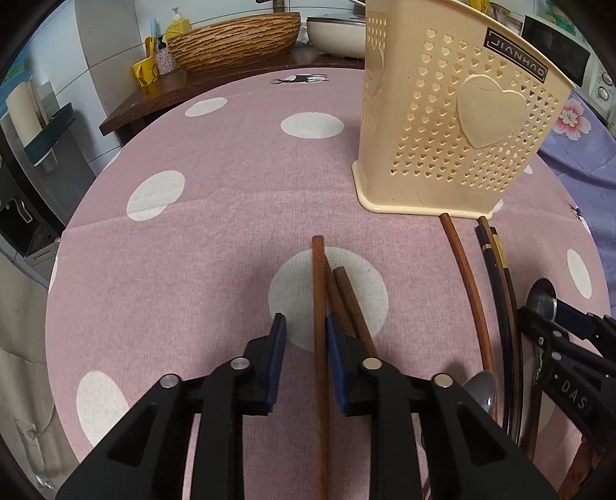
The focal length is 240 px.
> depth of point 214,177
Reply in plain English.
The depth is 194mm.
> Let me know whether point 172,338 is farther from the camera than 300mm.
no
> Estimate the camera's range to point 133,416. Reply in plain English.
44mm, roughly.
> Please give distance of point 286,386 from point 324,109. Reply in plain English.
About 302mm.
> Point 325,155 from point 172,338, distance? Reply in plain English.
194mm or so.
